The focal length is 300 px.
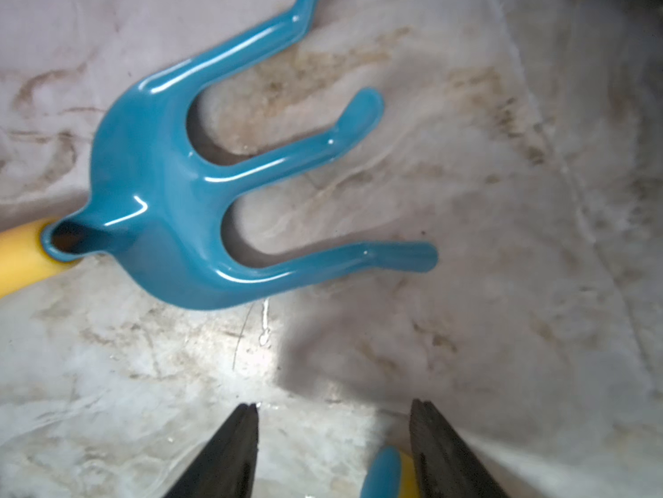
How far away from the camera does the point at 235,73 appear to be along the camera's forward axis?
9.3 centimetres

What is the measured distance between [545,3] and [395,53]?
0.130 feet

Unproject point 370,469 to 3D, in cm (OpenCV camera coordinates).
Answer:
(1.4, 7.1, 10.5)

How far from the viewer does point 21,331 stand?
0.12m

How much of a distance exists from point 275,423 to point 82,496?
0.10 m

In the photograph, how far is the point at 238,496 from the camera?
0.08 meters

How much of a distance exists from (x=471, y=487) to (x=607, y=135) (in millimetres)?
90

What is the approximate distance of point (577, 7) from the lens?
0.252 feet

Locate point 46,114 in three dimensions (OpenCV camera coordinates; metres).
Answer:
(-0.100, -0.044, 0.106)

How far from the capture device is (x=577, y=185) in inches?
3.30

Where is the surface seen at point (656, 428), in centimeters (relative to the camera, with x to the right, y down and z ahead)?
(10.0, 5.1, 9.1)

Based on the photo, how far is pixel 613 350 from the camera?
0.09m

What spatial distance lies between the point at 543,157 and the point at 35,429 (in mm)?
217

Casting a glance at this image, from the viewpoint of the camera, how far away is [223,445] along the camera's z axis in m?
0.07

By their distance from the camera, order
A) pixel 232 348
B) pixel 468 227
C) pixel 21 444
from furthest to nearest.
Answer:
pixel 21 444 → pixel 232 348 → pixel 468 227

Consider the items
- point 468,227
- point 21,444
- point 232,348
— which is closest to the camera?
point 468,227

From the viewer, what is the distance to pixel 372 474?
0.10m

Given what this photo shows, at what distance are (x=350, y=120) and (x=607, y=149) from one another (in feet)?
0.23

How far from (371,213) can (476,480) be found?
0.218 feet

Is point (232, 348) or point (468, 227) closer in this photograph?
point (468, 227)

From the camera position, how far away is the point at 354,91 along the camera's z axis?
89 millimetres

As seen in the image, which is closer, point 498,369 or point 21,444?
point 498,369

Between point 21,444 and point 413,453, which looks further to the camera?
point 21,444
